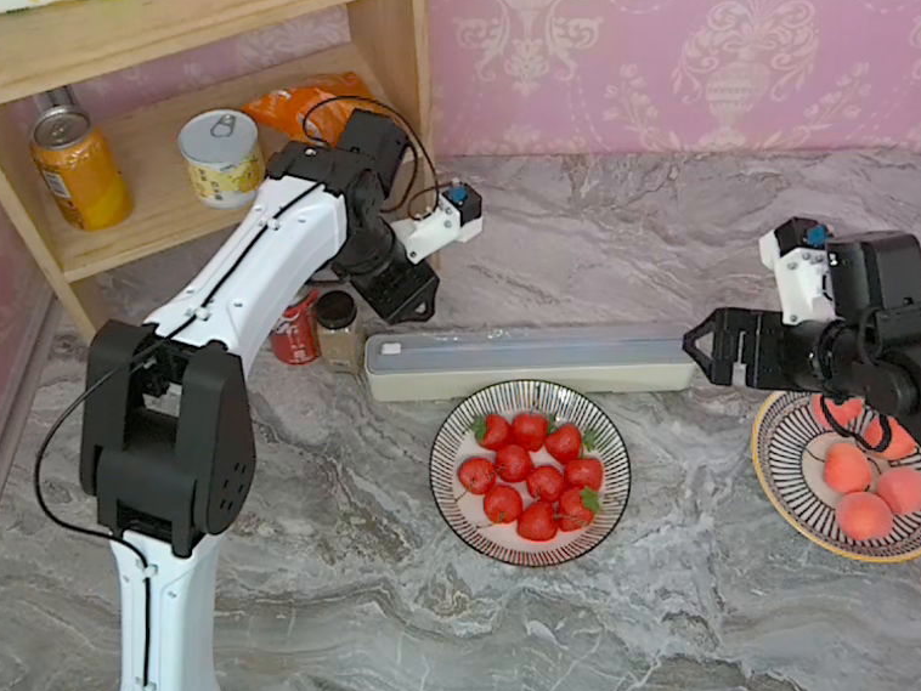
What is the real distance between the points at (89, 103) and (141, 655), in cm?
79.9
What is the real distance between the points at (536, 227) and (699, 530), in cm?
42.8
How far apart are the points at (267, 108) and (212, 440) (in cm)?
46.9
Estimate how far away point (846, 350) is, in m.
0.690
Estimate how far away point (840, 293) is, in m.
0.681
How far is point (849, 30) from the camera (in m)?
1.099
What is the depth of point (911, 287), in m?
0.646
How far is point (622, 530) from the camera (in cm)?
90.8
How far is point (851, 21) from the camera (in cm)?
108.7
